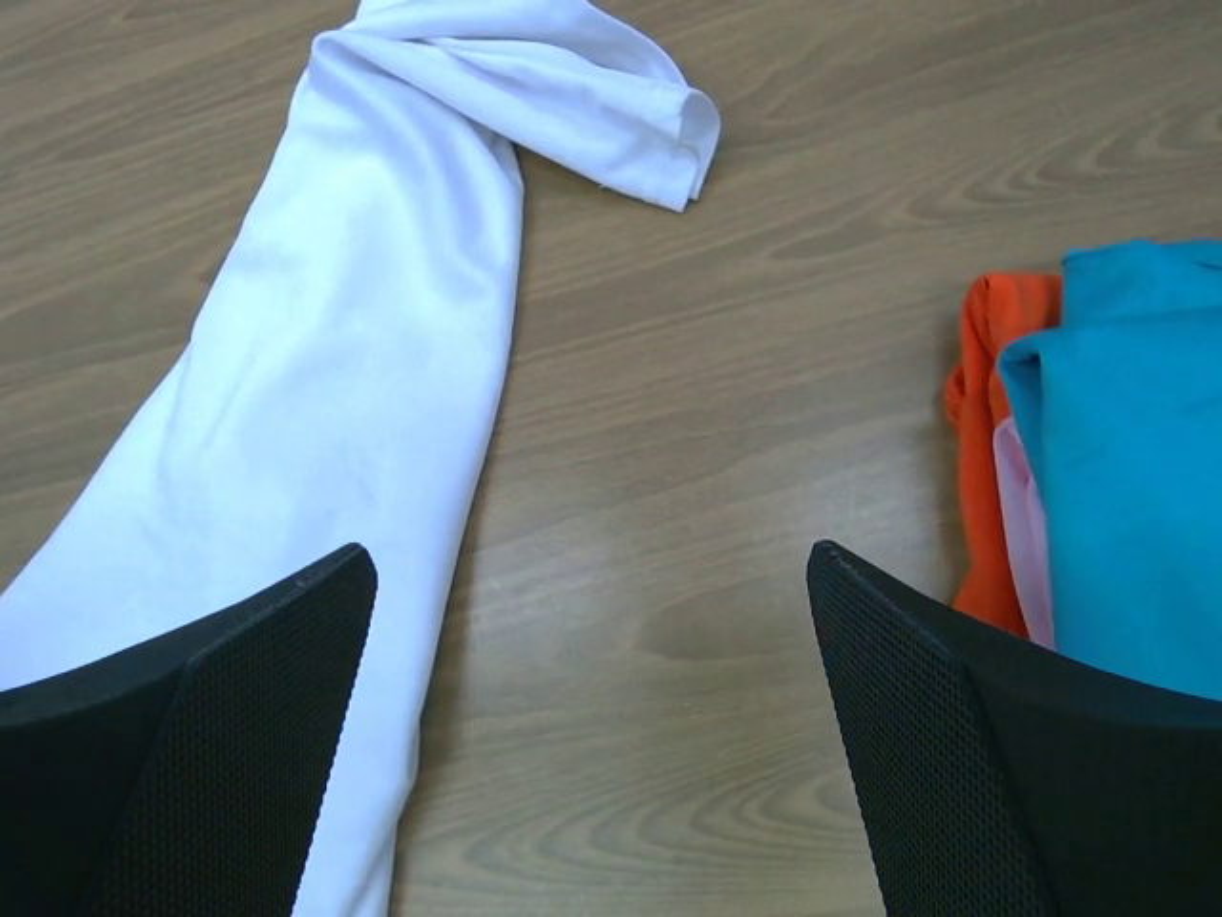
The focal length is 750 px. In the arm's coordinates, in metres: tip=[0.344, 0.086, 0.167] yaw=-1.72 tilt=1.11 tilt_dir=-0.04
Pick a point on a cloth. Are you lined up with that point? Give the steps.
Cloth: pixel (319, 419)
Spot straight below the gripper: (682, 597)
Error right in the image ≈ -0.159 m
Error up in the image ≈ 0.080 m
Image right, in the arm's axes = (cos(yaw), sin(yaw)) = (cos(-1.72), sin(-1.72)) = (-0.149, -0.989)
Image up, in the arm's axes = (-sin(yaw), cos(yaw)) = (0.989, -0.149)
Move = error right · image right + error up · image up = -0.159 · (-0.149, -0.989) + 0.080 · (0.989, -0.149) = (0.103, 0.145) m
Goal = tip + move = (0.344, 0.086) + (0.103, 0.145) = (0.447, 0.231) m
Length of the move = √(0.103² + 0.145²) = 0.178 m
Lined up (within 0.02 m)? 0.178 ≥ 0.02, so no
